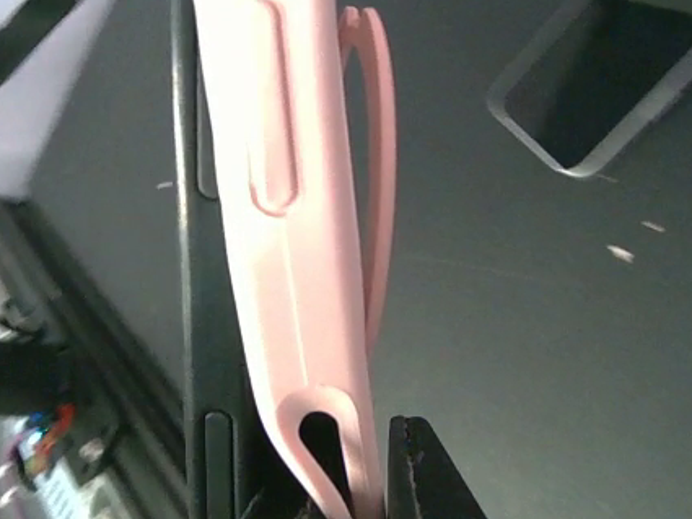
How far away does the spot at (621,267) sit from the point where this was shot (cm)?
roughly 28.4 cm
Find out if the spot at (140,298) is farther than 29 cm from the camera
yes
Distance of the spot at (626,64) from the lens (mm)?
roughly 294 mm
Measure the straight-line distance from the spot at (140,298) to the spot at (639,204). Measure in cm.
roughly 37.6 cm
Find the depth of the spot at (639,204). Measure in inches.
roughly 11.2 in
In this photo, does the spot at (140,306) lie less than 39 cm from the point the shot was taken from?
no
